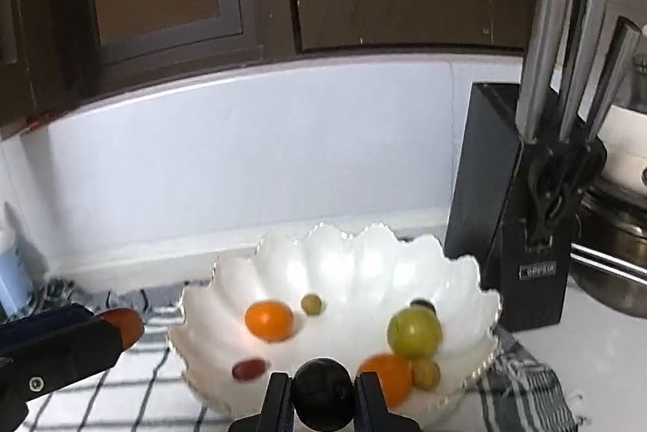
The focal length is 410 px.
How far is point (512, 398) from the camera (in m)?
0.312
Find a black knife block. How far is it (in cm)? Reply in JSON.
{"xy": [492, 201], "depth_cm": 34.1}
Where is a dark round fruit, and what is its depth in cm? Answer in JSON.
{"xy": [322, 387], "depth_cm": 11.6}
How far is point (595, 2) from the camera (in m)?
0.183
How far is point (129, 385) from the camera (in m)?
0.369
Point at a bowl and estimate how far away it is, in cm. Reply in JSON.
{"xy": [367, 276], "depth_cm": 45.0}
